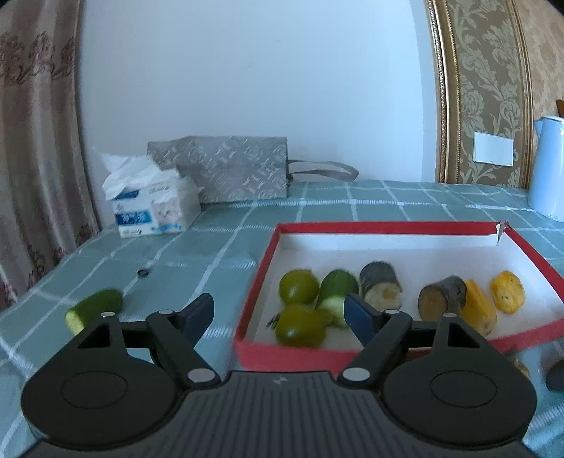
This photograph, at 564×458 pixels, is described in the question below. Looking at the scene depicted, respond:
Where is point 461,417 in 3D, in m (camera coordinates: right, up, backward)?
(0.040, -0.040, -0.037)

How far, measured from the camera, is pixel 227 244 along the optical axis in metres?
0.350

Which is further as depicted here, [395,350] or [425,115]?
[425,115]

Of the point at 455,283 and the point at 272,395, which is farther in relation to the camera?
the point at 455,283

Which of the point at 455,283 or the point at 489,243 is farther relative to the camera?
the point at 489,243

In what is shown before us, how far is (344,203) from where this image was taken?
0.461 meters

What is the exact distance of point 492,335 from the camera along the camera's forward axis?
157mm

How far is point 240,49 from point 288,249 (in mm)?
658

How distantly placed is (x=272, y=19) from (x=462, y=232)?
0.742 m

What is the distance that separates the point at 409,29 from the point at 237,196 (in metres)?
0.716

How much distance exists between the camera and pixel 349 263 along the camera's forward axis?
28.1 centimetres

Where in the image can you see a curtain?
(35, 141)

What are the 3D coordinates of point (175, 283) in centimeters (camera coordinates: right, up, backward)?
(-11.5, -5.3, -27.3)

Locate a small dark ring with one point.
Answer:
(143, 272)

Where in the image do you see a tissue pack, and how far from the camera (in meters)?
(155,206), 0.372 meters

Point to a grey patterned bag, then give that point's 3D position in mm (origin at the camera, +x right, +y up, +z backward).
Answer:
[226,169], at (-101, 122, -480)

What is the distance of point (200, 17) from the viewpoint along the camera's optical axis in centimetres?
58.8

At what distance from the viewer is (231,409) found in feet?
0.157

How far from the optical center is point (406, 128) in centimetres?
67.1

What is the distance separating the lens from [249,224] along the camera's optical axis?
40.3 centimetres

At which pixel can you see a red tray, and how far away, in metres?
[388,227], 0.300 metres
